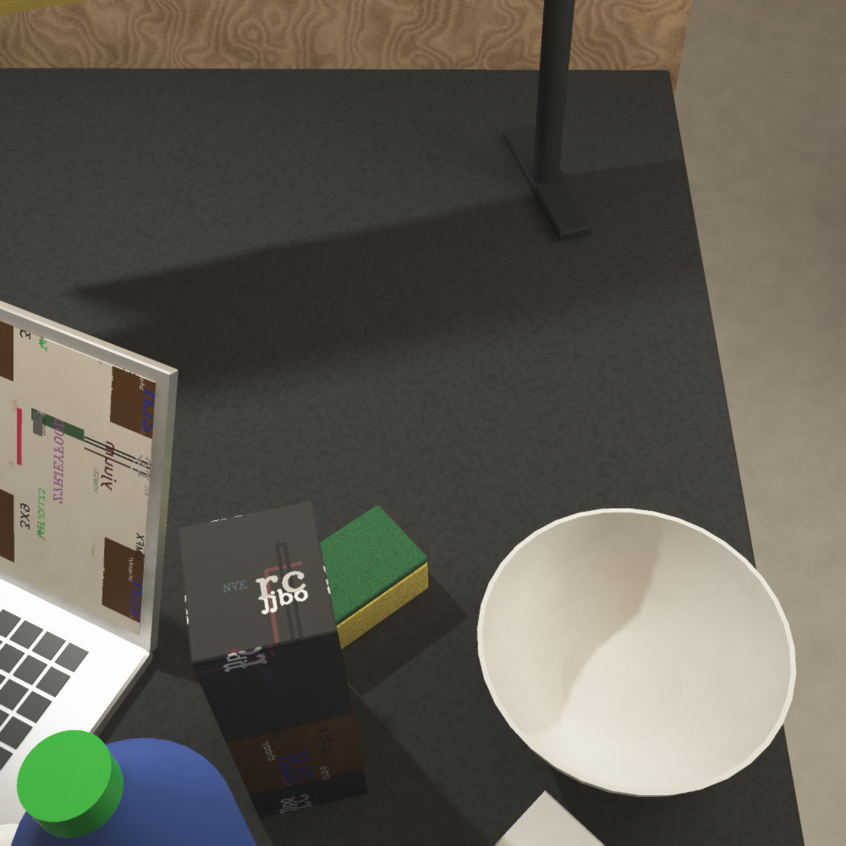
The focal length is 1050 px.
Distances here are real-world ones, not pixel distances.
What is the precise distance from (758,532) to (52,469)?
1358 millimetres

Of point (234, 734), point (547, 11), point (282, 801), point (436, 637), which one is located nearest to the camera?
point (234, 734)

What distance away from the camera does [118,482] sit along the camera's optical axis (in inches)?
25.52

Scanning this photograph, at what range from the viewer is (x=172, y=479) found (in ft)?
2.612

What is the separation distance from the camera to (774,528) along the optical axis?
1.763 metres

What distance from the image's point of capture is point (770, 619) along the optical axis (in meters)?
0.647

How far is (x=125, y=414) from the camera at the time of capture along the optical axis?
0.625 metres

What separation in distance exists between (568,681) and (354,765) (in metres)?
0.156

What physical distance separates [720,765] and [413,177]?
0.620 m

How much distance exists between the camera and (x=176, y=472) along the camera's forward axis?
80.0 centimetres

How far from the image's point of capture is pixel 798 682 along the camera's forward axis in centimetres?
159.1

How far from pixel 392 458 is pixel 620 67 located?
1.836ft

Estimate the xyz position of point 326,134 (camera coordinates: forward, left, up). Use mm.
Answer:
(1060, 97, 290)

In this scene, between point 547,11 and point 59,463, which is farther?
point 547,11

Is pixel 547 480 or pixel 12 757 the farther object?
pixel 547 480

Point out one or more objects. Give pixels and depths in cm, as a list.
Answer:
- sponge (370, 572): 69.5 cm
- box (271, 656): 48.4 cm

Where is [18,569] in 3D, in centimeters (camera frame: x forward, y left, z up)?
(71.9, 27.6, -10.0)

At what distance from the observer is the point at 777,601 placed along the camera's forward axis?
25.35 inches
